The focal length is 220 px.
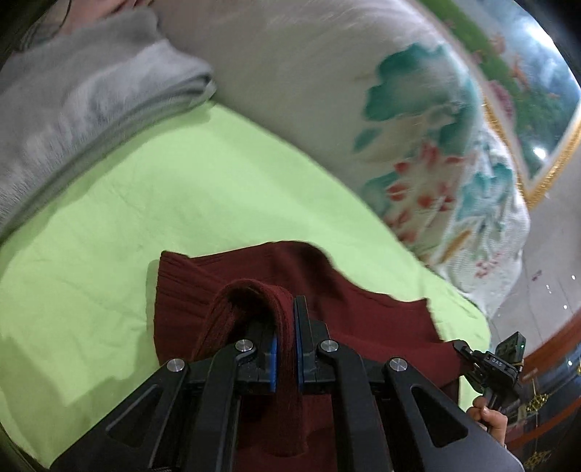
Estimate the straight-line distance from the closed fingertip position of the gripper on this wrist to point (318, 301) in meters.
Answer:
0.099

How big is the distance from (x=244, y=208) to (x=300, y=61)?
0.774ft

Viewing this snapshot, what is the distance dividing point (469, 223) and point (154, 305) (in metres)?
0.630

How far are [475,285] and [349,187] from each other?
0.618 metres

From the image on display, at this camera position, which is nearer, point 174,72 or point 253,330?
point 253,330

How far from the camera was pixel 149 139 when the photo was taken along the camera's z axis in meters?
0.196

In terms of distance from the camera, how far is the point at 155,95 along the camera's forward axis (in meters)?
0.170

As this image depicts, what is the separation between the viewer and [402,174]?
351mm

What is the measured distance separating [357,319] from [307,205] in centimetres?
16.1

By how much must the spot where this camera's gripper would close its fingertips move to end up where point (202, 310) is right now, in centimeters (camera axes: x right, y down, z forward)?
(-6.1, 1.3, 2.2)

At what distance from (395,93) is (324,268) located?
28.8cm

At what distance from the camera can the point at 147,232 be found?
164mm

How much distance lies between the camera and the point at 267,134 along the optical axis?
0.318 m

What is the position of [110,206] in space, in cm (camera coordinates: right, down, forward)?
(-15.2, -3.5, 15.1)

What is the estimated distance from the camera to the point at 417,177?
13.71 inches

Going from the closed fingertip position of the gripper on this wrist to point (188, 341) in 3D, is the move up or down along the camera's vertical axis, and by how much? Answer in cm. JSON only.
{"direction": "down", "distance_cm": 3.3}

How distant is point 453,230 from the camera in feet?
1.390

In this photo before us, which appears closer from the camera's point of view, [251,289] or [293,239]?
[251,289]

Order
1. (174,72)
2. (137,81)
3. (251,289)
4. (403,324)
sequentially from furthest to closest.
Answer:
(403,324) → (174,72) → (137,81) → (251,289)

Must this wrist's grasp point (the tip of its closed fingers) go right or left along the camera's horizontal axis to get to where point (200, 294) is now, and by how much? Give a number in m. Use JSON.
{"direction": "left", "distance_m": 0.063}

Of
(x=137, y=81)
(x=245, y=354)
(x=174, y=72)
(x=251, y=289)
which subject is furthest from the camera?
(x=174, y=72)

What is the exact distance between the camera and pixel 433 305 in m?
0.402

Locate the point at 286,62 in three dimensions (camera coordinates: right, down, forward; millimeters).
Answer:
(2, -266, 246)

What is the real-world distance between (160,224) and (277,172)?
6.85 inches

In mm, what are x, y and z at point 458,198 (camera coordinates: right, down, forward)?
(367, -100, 364)

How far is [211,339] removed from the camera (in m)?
0.104

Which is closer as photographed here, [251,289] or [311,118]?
[251,289]
